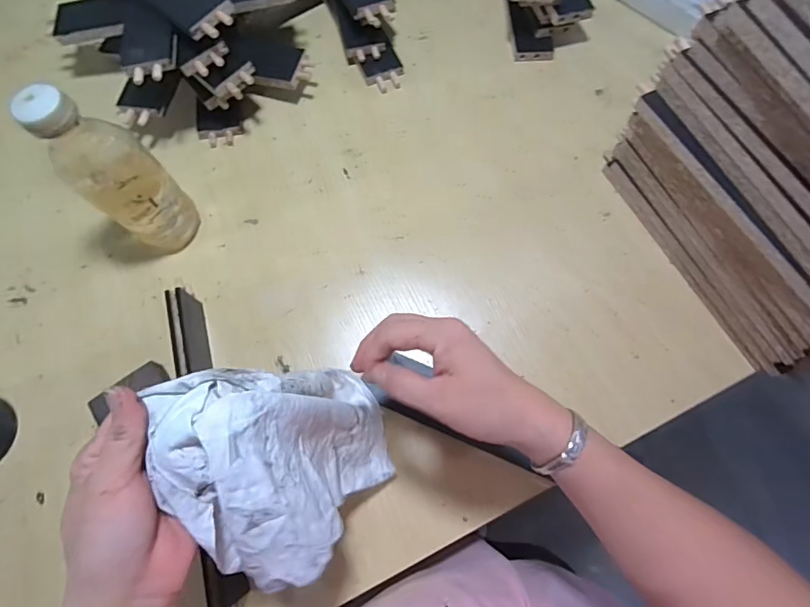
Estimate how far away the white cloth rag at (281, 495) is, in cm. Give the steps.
Edge pixels: (146, 473), (395, 473)
Physical size ≈ 18.5 cm
Size in pixels = 395 − 146 = 249 px
Focal length ≈ 460 px
Depth = focal length × physical size / size in pixels = 460 × 18.5 / 249 = 34.2 cm
